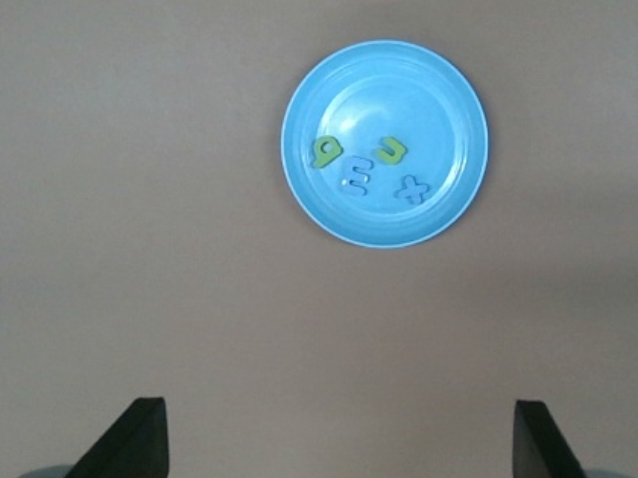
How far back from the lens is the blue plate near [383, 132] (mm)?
584 millimetres, roughly.
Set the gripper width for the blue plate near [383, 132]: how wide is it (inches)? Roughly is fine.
Something like 8 inches.
